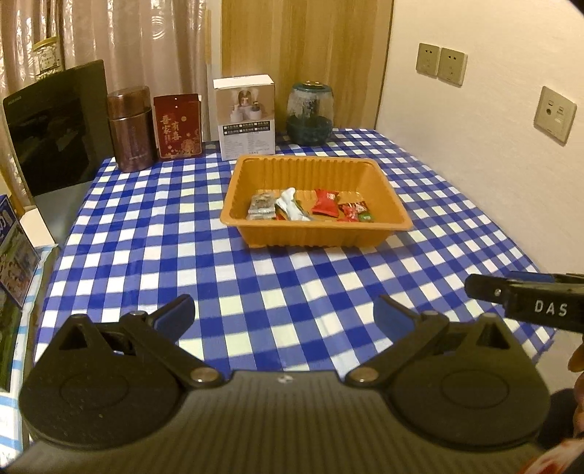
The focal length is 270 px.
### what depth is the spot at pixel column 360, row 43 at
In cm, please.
64.7 cm

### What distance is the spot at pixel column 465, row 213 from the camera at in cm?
50.7 cm

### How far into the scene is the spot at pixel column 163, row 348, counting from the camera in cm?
6.9 cm

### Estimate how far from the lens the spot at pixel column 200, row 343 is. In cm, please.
28.3 cm

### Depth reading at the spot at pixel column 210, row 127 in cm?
70.8 cm

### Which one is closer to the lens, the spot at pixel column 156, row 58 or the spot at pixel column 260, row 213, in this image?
the spot at pixel column 260, row 213

